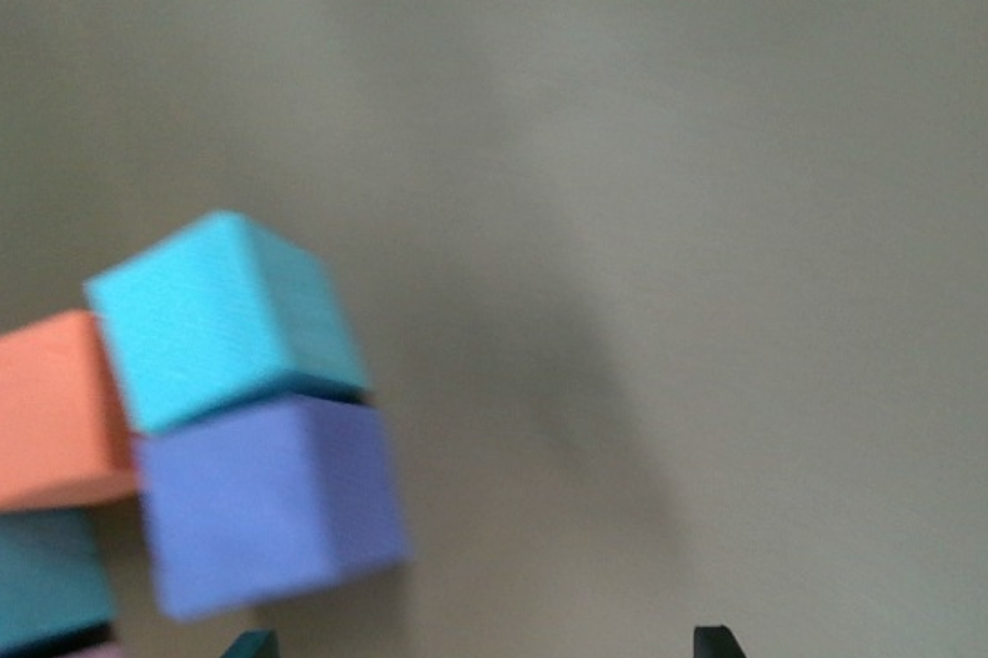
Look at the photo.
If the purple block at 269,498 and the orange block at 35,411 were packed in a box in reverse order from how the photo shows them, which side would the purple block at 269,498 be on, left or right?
left
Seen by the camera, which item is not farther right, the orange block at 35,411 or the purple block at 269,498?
the orange block
